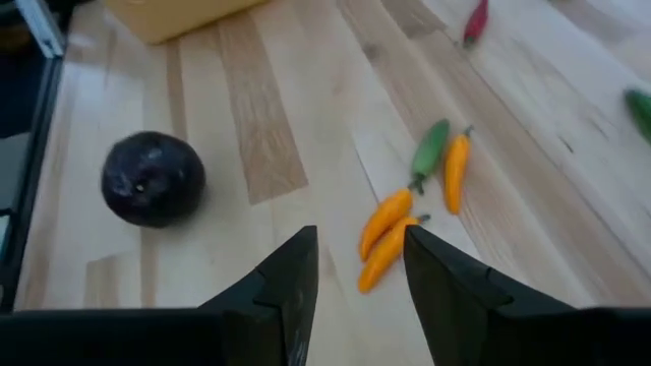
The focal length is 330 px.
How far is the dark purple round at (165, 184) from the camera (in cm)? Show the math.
Physical size ≈ 6.4 cm
Endpoints: (104, 164), (200, 196)
Apparent size = √((200 - 104)² + (196 - 164)²) = 101 px
Distance = focal length · physical size / apparent size = 330 · 6.4 / 101 = 20.9 cm
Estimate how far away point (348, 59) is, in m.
0.31
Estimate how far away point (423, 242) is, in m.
0.09
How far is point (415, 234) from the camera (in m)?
0.10
